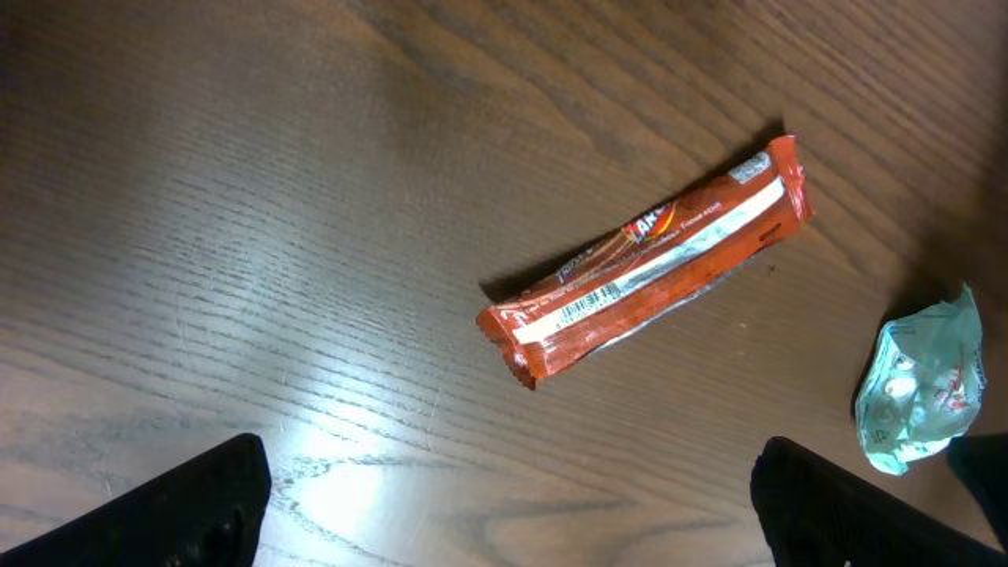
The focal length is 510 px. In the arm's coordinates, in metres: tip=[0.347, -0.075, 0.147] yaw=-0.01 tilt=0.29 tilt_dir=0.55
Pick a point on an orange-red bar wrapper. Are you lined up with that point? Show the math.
Orange-red bar wrapper: pixel (663, 259)
Where the gripper would land: (423, 259)
Error right in the picture ≈ 0.111 m
Error up in the picture ≈ 0.000 m
Picture right, in the arm's axes = (cos(yaw), sin(yaw)) = (cos(-0.01), sin(-0.01)) = (1.000, -0.010)
Picture up, in the arm's axes = (-sin(yaw), cos(yaw)) = (0.010, 1.000)
Move = error right × picture right + error up × picture up = 0.111 × (1.000, -0.010) + 0.000 × (0.010, 1.000) = (0.111, -0.001) m
Goal = tip + move = (0.347, -0.075) + (0.111, -0.001) = (0.458, -0.076) m
Length of the move = √(0.111² + (-0.001)²) = 0.111 m
Lined up (within 0.02 m)? 0.111 ≥ 0.02, so no
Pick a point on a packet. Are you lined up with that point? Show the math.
Packet: pixel (925, 383)
Where the gripper would land: (423, 259)
Error right in the picture ≈ 0.285 m
Error up in the picture ≈ -0.081 m
Picture right, in the arm's axes = (cos(yaw), sin(yaw)) = (cos(-0.01), sin(-0.01)) = (1.000, -0.010)
Picture up, in the arm's axes = (-sin(yaw), cos(yaw)) = (0.010, 1.000)
Move = error right × picture right + error up × picture up = 0.285 × (1.000, -0.010) + (-0.081) × (0.010, 1.000) = (0.284, -0.084) m
Goal = tip + move = (0.347, -0.075) + (0.284, -0.084) = (0.631, -0.159) m
Length of the move = √(0.284² + (-0.084)²) = 0.296 m
Lined up (within 0.02 m)? 0.296 ≥ 0.02, so no
